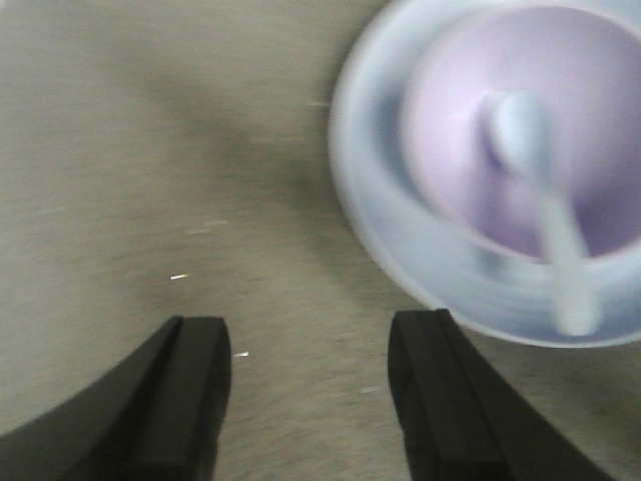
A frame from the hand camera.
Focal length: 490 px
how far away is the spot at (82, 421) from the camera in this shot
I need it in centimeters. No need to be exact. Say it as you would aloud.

seven centimetres

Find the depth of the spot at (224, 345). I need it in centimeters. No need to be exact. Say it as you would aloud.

ten centimetres

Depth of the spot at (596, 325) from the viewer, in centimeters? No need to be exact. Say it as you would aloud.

twenty-seven centimetres

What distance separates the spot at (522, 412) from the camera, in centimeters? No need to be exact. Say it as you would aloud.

eight centimetres

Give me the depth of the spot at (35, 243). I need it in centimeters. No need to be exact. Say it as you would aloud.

thirty-seven centimetres

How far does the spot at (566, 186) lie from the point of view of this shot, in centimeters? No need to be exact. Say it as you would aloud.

thirty centimetres

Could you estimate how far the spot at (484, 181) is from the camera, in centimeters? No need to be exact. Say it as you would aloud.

thirty centimetres

